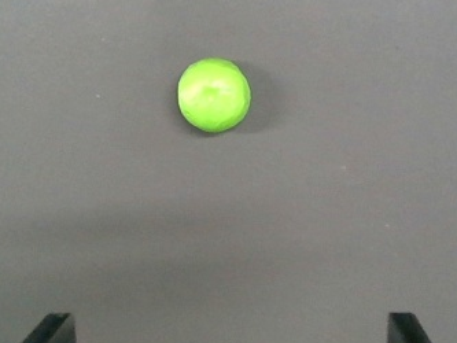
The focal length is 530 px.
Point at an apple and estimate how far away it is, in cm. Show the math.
Pixel: (214, 96)
Opposite edges: (214, 58), (214, 133)
Apparent size = 133 - 58 = 75 px
True size ≈ 7.7 cm
Depth = focal length · true size / apparent size = 530 · 7.7 / 75 = 54.4 cm
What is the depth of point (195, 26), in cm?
59.0
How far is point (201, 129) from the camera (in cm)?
61.1
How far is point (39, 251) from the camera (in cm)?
64.6
